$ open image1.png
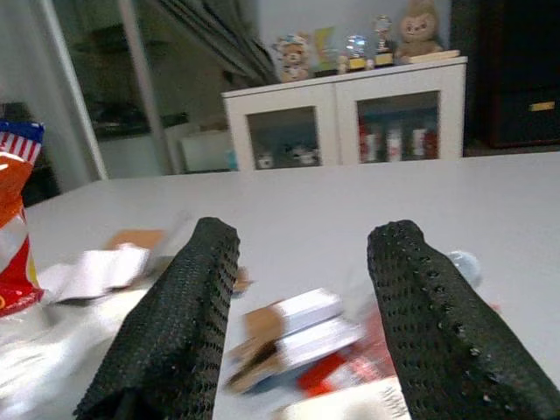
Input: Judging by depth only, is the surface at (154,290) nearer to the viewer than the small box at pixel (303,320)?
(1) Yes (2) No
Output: 1
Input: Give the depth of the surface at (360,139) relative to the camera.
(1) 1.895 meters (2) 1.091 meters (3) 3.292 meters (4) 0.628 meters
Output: 2
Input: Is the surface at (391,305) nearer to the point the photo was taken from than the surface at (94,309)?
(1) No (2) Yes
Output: 2
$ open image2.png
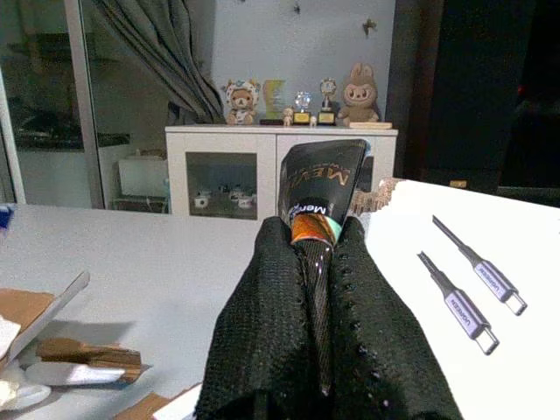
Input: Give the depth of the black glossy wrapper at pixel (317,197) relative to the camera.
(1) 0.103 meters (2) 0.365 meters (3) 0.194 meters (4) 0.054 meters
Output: 1
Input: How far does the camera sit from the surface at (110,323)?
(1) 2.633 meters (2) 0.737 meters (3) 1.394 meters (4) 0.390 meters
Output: 4
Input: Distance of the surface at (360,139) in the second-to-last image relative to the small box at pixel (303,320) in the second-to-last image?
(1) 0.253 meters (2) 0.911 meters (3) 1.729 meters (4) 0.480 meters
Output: 2
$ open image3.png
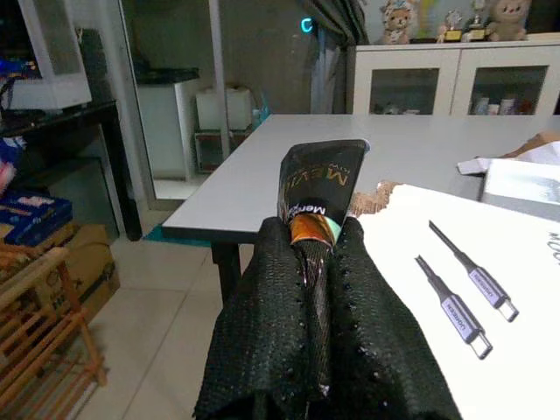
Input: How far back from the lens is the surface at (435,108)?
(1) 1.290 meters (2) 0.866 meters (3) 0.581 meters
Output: 1
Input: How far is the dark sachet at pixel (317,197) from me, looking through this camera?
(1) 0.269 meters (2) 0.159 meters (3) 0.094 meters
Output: 3
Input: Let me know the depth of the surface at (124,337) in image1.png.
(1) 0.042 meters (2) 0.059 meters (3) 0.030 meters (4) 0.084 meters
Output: 2
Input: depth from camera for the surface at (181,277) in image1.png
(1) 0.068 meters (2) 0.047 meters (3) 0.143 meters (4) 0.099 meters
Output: 1
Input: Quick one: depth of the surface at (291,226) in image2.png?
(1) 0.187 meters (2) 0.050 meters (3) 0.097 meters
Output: 3
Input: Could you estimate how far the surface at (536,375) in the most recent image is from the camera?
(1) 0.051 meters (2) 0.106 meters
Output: 2
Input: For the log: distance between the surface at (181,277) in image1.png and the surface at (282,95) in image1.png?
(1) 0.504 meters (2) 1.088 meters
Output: 2
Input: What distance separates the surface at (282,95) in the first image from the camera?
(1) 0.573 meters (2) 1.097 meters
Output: 2
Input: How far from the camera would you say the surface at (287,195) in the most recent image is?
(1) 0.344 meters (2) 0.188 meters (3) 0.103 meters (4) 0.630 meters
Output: 3
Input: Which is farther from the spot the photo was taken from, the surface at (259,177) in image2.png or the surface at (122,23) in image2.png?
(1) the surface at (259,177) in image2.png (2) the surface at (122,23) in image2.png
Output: 2
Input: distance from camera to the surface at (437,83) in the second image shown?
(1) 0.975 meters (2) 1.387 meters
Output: 1
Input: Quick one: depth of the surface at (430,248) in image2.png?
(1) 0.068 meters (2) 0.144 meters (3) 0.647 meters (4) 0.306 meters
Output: 2
